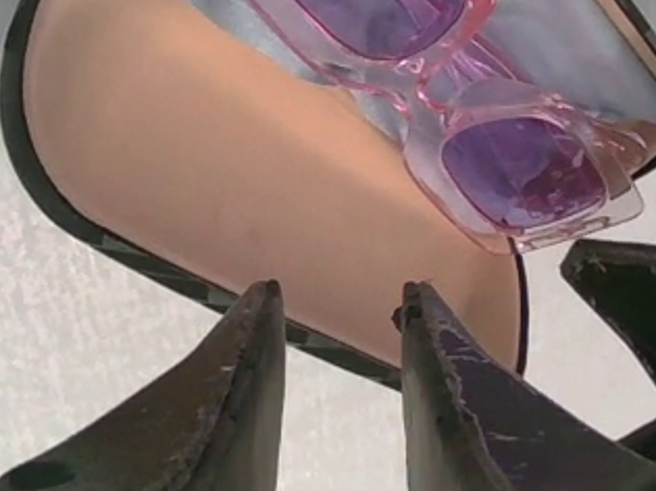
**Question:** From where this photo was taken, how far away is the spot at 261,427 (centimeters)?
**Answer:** 10.9 cm

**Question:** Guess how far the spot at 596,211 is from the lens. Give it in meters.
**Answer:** 0.226 m

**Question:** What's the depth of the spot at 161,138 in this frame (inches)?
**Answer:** 6.9 in

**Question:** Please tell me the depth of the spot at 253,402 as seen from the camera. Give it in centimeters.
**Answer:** 10.0 cm

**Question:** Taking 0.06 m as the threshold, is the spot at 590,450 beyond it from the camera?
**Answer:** yes

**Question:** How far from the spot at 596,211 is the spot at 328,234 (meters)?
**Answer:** 0.071 m

